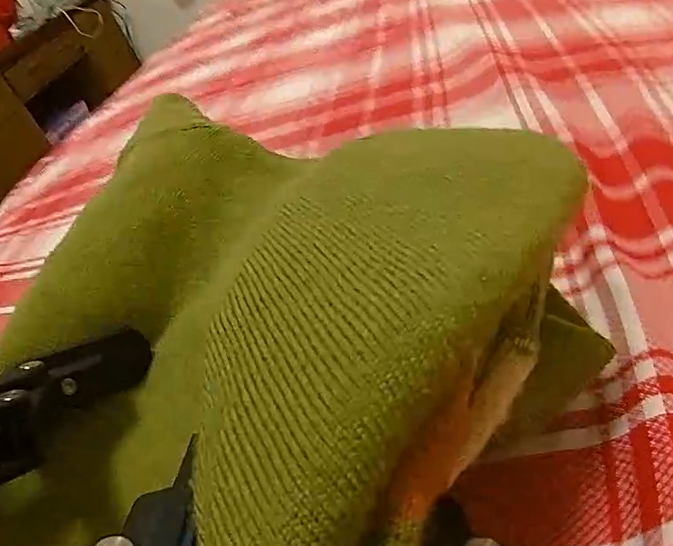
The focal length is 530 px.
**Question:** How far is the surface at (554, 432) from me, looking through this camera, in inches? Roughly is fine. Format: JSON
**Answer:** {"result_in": 6}

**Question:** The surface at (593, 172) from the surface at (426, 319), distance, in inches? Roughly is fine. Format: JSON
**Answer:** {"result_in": 8}

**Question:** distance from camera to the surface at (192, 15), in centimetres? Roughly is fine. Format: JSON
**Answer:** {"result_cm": 204}

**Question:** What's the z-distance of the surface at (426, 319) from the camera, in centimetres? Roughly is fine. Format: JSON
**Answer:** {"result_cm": 8}

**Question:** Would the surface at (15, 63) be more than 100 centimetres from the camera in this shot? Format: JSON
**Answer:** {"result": true}

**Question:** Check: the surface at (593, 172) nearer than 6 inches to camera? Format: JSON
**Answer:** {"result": false}

